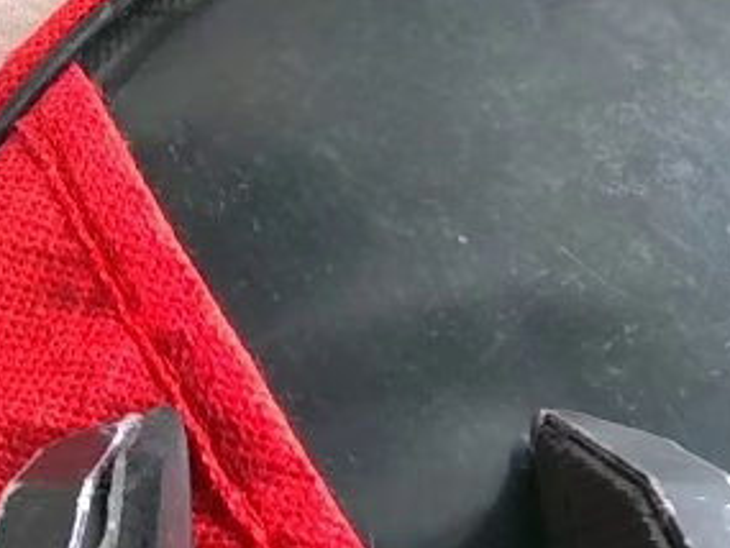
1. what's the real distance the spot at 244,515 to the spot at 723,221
2.5 inches
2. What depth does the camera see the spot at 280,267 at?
4.3 inches
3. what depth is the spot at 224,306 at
4.2 inches
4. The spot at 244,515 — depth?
3.7 inches
